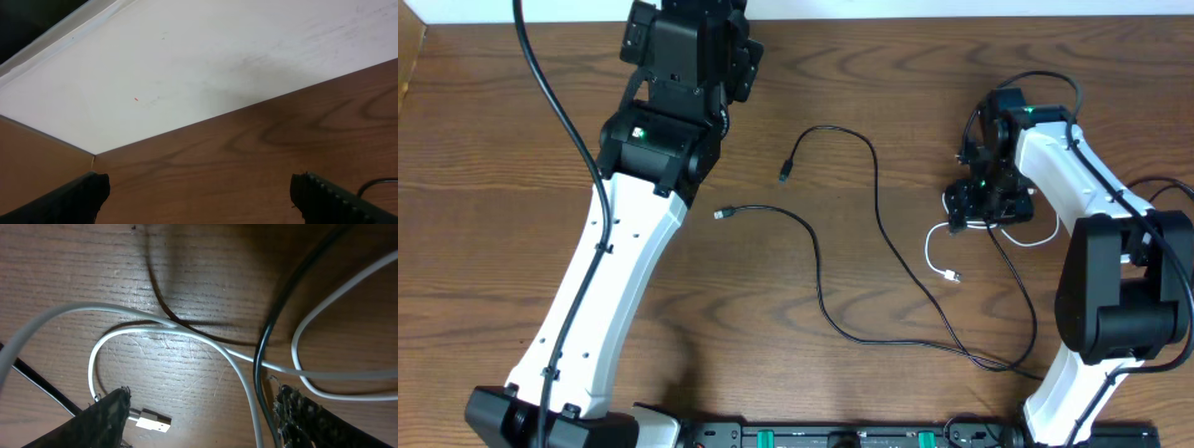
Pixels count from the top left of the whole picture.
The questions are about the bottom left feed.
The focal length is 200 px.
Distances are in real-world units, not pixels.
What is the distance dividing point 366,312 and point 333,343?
0.022 m

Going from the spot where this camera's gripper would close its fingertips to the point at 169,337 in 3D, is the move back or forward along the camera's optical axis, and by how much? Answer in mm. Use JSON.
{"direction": "forward", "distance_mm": 24}

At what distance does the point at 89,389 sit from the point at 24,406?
0.070 m

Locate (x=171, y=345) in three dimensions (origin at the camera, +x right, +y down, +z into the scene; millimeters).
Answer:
(-15, 6, 122)

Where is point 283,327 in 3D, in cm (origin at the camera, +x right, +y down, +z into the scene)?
(4.8, -0.4, 11.0)

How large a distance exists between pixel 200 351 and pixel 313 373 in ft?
0.238

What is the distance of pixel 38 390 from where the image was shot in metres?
0.155

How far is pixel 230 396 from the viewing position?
14.4 centimetres

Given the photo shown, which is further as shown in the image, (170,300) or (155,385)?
(155,385)

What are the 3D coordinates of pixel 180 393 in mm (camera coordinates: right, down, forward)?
(-12, 42, 145)

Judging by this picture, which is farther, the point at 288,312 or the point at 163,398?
the point at 163,398

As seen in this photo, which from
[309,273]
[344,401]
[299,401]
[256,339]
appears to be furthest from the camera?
[344,401]

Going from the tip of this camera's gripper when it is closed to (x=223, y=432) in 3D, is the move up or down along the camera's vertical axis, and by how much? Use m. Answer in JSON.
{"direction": "down", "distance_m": 0.047}

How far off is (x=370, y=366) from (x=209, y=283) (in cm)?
11.0

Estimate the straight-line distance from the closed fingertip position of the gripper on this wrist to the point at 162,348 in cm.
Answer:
4.5

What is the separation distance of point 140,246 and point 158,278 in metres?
0.016

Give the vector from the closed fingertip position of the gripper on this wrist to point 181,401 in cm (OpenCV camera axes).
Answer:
(-1.1, 1.4, 5.5)

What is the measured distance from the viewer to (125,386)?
0.146 meters

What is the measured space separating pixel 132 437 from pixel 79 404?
0.057 m

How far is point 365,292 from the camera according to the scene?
0.097m

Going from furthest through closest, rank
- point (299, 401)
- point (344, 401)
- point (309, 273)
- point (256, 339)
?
1. point (344, 401)
2. point (256, 339)
3. point (309, 273)
4. point (299, 401)

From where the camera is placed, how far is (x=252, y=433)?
167 millimetres

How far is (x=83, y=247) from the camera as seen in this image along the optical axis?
0.309 feet

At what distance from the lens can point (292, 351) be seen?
116mm

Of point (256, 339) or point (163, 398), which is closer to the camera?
point (256, 339)

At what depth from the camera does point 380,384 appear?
0.418 ft

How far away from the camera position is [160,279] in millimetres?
100
